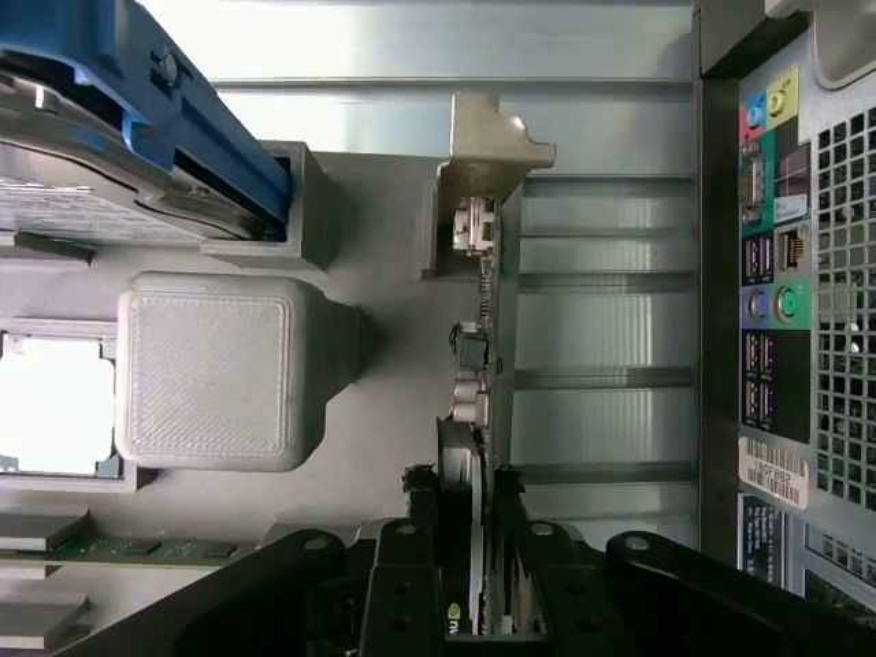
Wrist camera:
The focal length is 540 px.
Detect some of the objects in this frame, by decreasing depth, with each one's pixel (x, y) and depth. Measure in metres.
- grey plastic holder: [133, 478], 0.204 m
- grey plastic holder: [311, 242], 0.189 m
- grey plastic holder: [214, 371], 0.078 m

